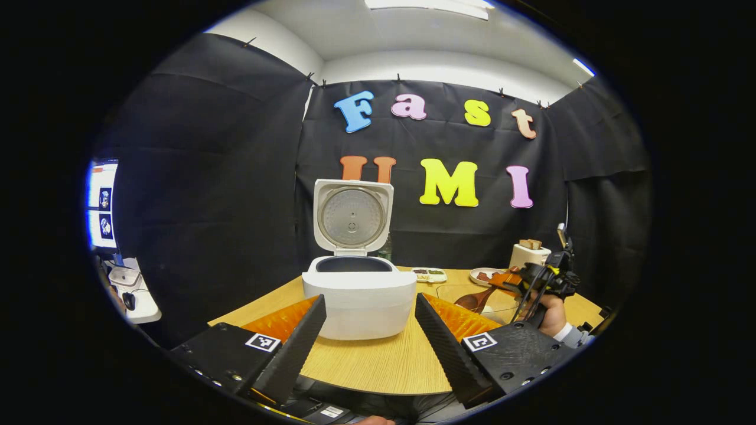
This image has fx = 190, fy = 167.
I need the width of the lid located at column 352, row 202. about 22.3cm
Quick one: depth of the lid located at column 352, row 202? about 52.1cm
